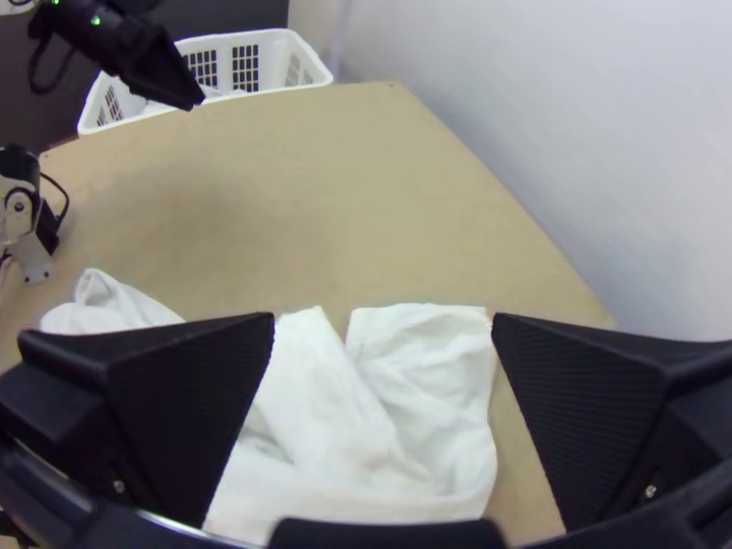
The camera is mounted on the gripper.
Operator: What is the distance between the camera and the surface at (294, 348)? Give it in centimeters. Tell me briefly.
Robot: 22.6 centimetres, roughly.
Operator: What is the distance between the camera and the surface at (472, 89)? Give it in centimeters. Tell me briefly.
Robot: 55.8 centimetres, roughly.
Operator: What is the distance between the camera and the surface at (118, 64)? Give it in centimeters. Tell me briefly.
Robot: 20.1 centimetres, roughly.
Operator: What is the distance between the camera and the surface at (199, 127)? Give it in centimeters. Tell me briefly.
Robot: 49.1 centimetres, roughly.
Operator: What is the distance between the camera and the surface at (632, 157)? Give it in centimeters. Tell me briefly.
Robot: 33.9 centimetres, roughly.
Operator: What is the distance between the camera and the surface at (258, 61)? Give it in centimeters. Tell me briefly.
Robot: 84.4 centimetres, roughly.
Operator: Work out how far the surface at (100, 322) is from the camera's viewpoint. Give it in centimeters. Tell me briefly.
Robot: Around 24.7 centimetres.
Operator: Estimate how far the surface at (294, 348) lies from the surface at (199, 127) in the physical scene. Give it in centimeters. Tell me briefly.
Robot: roughly 45.0 centimetres
